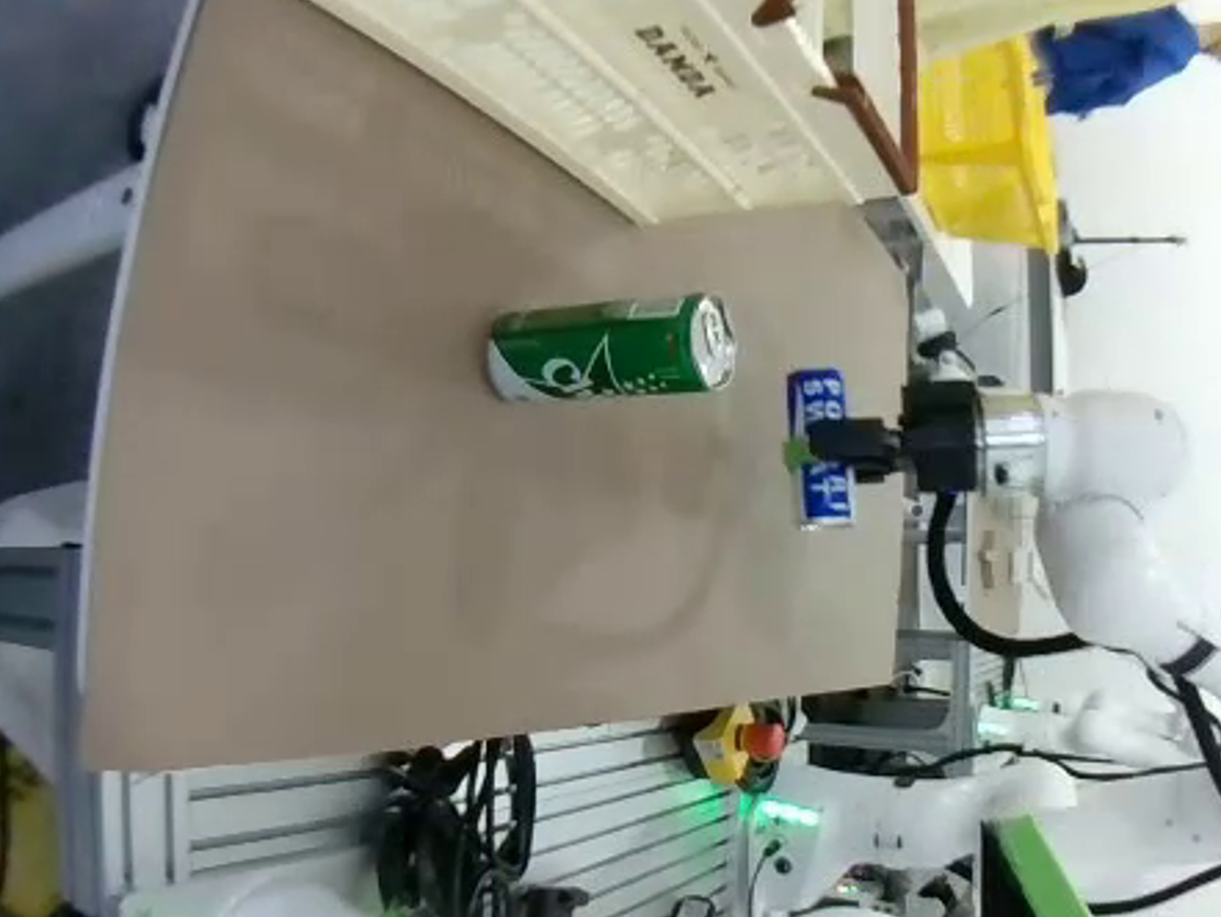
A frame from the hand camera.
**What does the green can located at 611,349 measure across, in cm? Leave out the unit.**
5.0

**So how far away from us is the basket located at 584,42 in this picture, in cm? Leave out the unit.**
45.3

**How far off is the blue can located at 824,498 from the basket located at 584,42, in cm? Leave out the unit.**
46.2

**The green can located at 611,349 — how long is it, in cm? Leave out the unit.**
14.1

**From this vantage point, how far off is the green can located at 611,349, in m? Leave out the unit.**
0.514

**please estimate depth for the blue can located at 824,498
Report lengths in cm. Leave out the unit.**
83.1

